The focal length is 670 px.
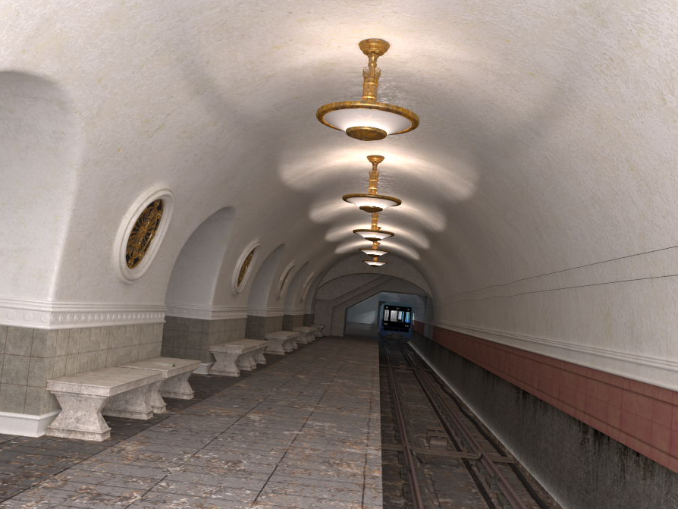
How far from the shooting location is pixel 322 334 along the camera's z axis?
3146 cm

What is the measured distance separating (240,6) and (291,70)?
1.66 metres

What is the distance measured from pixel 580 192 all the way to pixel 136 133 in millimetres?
4634

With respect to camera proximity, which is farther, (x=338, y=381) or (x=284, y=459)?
(x=338, y=381)

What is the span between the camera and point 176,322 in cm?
1209

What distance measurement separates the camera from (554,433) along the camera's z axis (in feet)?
32.2

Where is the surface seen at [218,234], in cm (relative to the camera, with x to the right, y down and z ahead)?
(-212, -36, 1173)

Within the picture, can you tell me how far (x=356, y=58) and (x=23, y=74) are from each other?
3.45m

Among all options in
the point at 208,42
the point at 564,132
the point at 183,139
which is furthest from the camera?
the point at 183,139

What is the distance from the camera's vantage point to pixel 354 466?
19.9ft

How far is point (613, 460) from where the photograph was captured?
7409mm

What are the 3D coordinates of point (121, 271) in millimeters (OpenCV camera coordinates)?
(-2428, 195, 7460)

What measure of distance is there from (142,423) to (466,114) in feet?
16.6

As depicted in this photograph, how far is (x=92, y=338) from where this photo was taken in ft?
23.1

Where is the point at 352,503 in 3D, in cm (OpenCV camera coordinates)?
(10, 182, 491)

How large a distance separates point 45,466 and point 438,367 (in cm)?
2386

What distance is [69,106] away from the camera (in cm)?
524

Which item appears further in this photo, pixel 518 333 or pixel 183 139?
pixel 518 333

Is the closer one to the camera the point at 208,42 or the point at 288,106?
the point at 208,42

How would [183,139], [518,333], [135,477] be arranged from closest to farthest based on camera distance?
1. [135,477]
2. [183,139]
3. [518,333]

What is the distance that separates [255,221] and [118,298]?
5.22 meters

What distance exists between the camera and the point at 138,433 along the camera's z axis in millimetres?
6559

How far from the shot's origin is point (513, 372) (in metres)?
12.5
